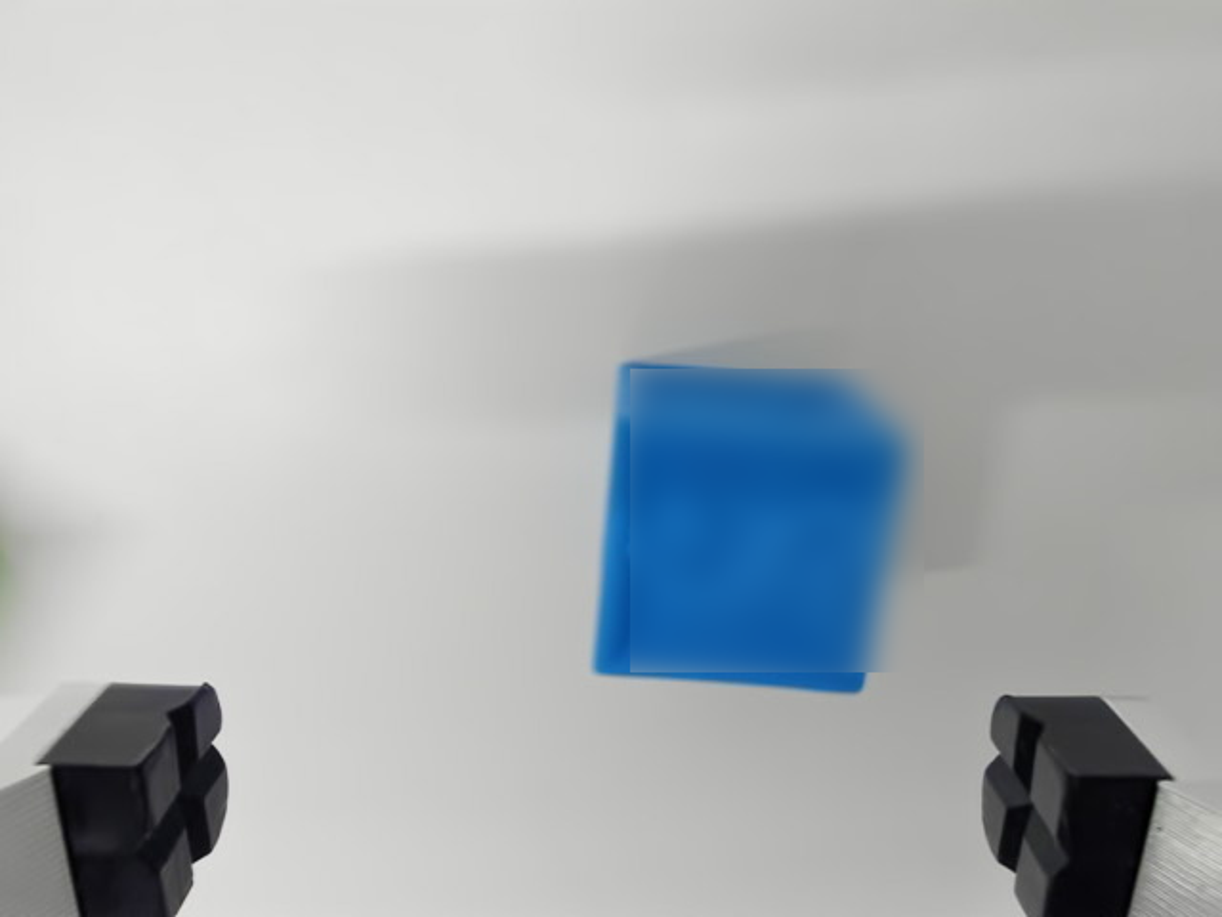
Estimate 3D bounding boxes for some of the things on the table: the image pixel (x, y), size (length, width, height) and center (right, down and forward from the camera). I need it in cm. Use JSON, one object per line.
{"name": "blue box", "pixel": [751, 524], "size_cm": [5.6, 5.2, 5.3], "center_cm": [2.7, 1.2, 20.5]}

